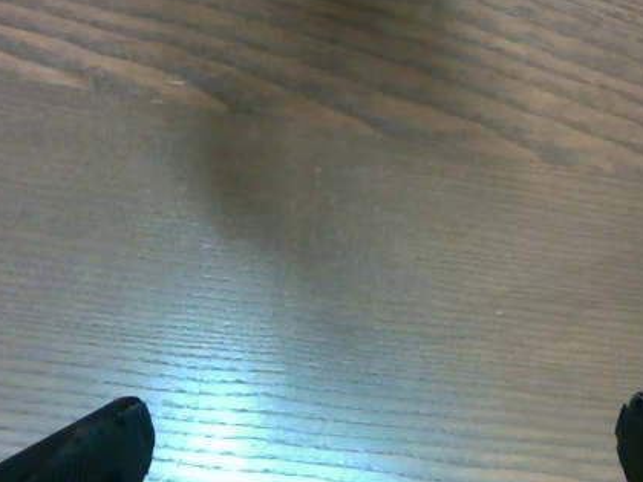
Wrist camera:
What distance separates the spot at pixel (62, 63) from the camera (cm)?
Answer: The depth of the spot at pixel (62, 63) is 23.5 cm.
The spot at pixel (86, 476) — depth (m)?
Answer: In this image, the depth of the spot at pixel (86, 476) is roughly 0.082 m.
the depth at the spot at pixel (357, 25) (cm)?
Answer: Along the camera's viewing axis, the spot at pixel (357, 25) is 24.6 cm out.
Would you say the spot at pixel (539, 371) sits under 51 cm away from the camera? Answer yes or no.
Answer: yes
